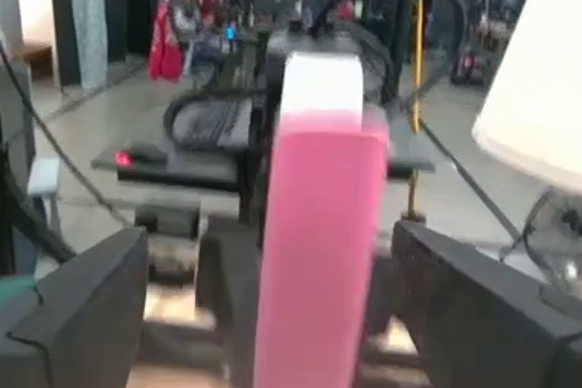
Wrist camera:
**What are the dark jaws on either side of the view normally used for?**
Gripping and holding objects

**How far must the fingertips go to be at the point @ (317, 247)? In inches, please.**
About 0.8 inches straight-line.

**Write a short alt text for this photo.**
A robot gripper's view of a pink and white block-like object in a busy indoor workspace.

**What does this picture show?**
A blurry pink and white object stands upright between two dark gripper fingers, with black equipment, cables and a large indoor room behind it.

